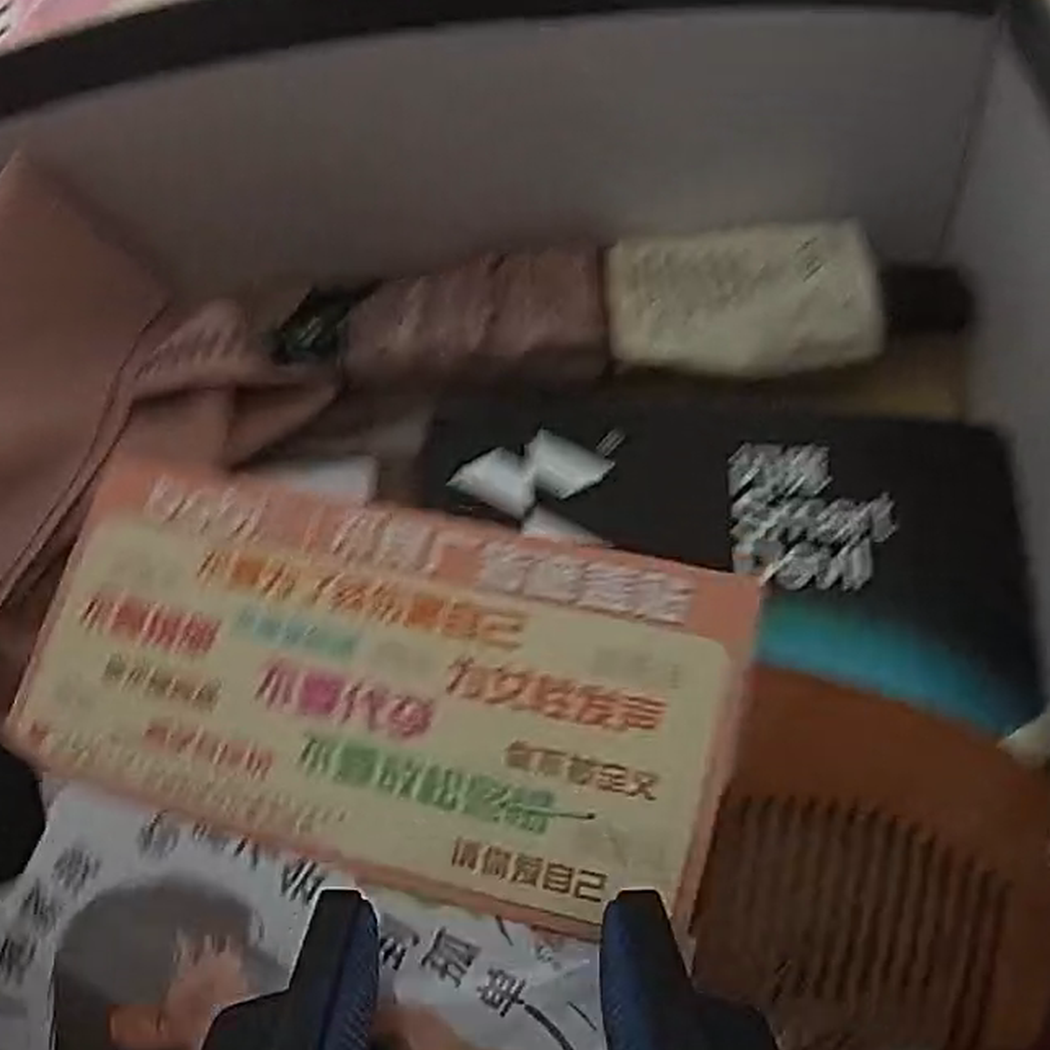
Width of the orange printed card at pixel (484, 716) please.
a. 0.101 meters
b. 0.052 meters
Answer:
b
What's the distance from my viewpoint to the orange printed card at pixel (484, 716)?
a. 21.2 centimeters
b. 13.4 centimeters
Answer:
b
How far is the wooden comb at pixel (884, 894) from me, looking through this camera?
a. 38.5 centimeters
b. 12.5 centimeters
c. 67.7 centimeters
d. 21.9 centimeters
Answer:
b
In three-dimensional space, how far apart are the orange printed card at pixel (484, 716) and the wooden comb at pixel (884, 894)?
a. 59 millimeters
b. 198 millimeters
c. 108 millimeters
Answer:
a
